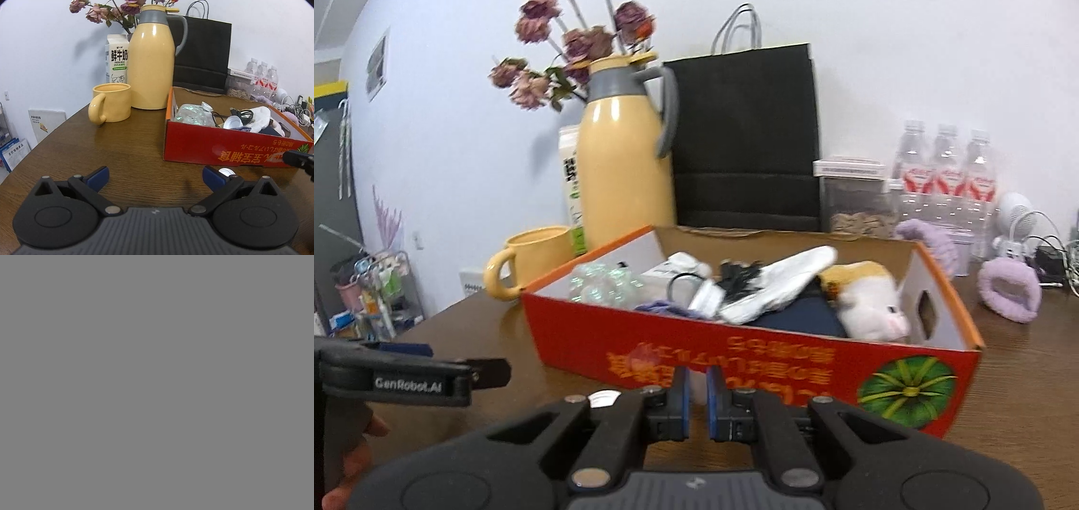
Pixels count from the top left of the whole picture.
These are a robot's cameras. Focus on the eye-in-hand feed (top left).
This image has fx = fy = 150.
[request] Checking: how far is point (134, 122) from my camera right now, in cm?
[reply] 34.0 cm.
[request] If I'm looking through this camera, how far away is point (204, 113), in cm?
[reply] 24.3 cm.
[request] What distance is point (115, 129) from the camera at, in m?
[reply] 0.305 m.
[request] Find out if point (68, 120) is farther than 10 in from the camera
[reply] Yes.
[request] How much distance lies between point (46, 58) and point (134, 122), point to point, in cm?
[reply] 77.1 cm.
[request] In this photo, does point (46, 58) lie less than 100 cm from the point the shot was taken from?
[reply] Yes.
